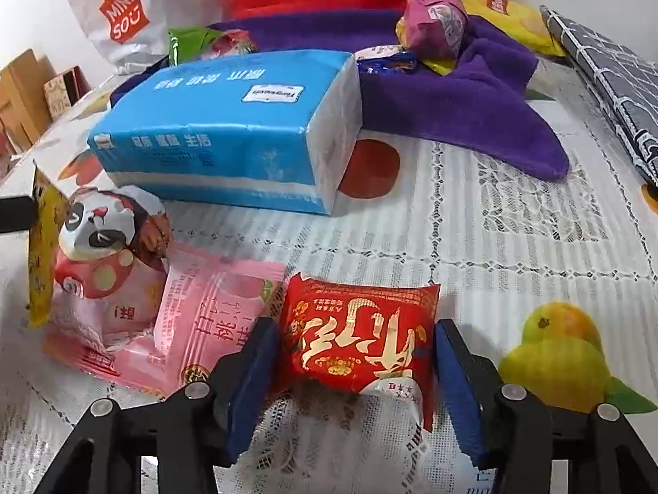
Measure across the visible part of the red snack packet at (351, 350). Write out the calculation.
True size ~ 4.9 cm
Edge pixels: (283, 346), (433, 357)
Size in the image = sqrt((433 - 283)**2 + (357 - 346)**2) = 150 px
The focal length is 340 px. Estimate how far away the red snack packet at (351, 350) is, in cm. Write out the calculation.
Distance from the camera = focal length * true size / size in the image = 340 * 4.9 / 150 = 11.1 cm
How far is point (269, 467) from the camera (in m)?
0.091
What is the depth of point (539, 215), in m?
0.159
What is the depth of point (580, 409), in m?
0.096
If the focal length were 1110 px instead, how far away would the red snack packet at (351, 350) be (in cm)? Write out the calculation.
Distance from the camera = focal length * true size / size in the image = 1110 * 4.9 / 150 = 36.3 cm
